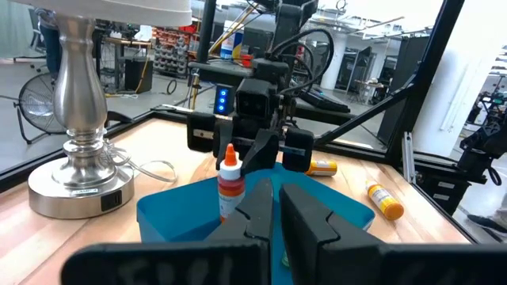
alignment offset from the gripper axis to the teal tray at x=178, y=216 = 11.4 cm to the left; 15.1 cm down.
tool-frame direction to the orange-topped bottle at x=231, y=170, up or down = Down.
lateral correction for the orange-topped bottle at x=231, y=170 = 3.8 cm to the left.
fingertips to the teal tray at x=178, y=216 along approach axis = 19.2 cm.
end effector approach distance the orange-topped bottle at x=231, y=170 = 16.8 cm.
